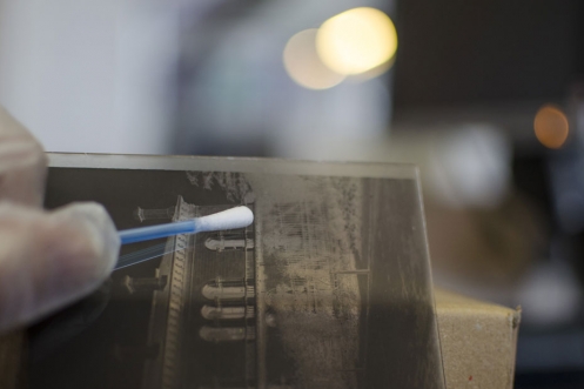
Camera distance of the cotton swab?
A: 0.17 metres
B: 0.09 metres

A

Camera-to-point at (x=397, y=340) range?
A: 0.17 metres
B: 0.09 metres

A

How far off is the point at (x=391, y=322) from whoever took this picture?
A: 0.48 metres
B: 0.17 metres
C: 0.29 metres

B

